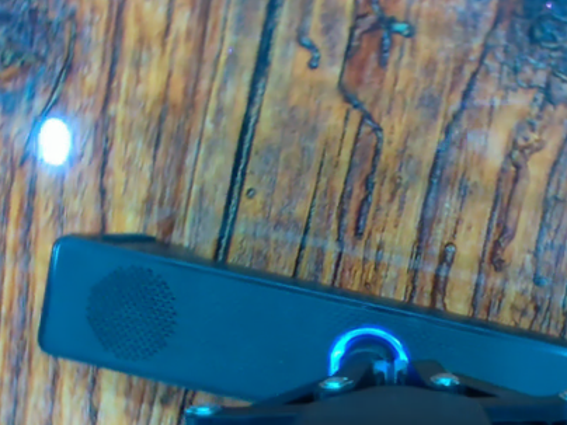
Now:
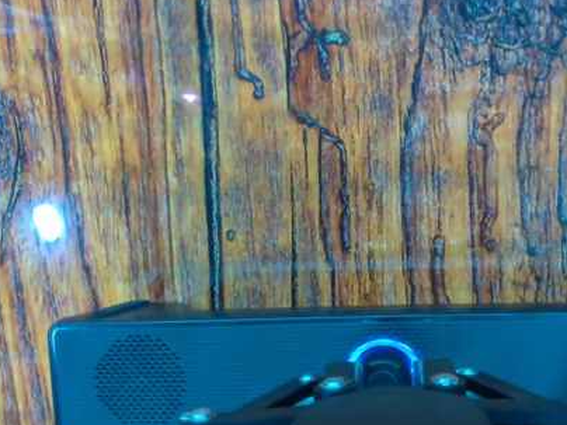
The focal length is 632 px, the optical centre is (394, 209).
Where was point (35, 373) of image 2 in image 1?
[26, 281]
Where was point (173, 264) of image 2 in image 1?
[188, 207]
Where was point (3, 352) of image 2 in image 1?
[0, 253]
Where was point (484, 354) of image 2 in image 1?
[474, 365]
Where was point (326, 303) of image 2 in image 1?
[326, 282]
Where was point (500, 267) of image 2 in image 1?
[503, 288]
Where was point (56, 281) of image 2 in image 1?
[70, 196]
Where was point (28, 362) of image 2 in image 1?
[22, 269]
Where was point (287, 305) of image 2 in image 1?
[287, 273]
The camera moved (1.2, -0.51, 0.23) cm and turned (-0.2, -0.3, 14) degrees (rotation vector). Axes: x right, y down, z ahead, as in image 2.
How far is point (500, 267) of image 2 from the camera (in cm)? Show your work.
Match in image 1: (503, 288)
Lens distortion: small
Without the rotation = (503, 288) rotated by (0.2, 0.3, -14) degrees = (522, 257)
Disparity in x = 522 - 500 = 22 px
Pixels from centre = 522 - 394 = 128 px
Depth = (focal length × move right - pixels from centre × move ahead) / disparity = (632 × 1.2 - 128 × 0.23) / 22 = (758.4 - 29.44) / 22 = 728.96 / 22 = 33.1 cm
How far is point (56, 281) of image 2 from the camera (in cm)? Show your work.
Match in image 1: (70, 196)
Lens distortion: small
Without the rotation = (70, 196) rotated by (0.2, 0.3, -14) degrees = (80, 272)
Disparity in x = 80 - 56 = 24 px
Pixels from centre = 80 - 394 = -314 px
Depth = (focal length × move right - pixels from centre × move ahead) / disparity = (632 × 1.2 - (-314) × 0.23) / 24 = (758.4 - (-72.22)) / 24 = 830.62 / 24 = 34.6 cm
